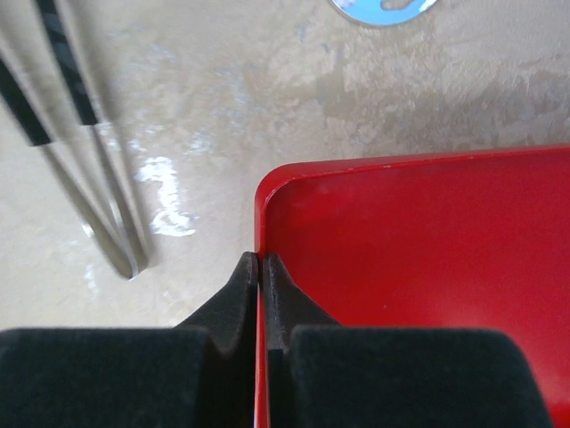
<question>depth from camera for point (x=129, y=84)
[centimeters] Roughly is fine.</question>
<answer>26</answer>
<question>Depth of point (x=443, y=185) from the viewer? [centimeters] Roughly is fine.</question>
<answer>16</answer>
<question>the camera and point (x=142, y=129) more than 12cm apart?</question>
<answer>yes</answer>
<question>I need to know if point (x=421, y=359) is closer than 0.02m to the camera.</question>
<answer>no</answer>
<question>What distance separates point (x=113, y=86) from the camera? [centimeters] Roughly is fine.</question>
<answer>26</answer>
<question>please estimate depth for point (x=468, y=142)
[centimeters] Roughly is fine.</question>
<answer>25</answer>
